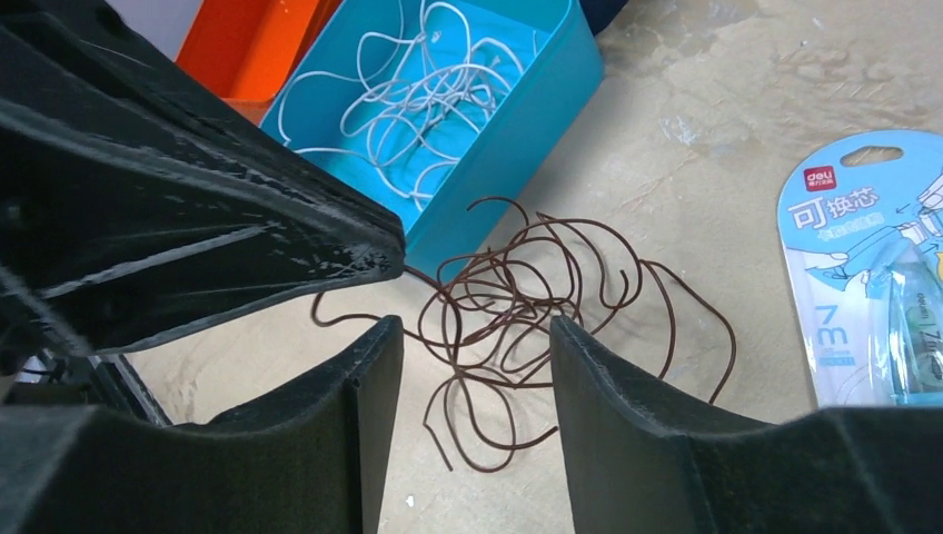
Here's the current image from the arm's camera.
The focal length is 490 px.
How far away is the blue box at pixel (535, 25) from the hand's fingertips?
25.9 centimetres
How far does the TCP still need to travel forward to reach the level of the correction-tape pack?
8.2 centimetres
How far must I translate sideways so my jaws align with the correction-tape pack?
17.4 centimetres right
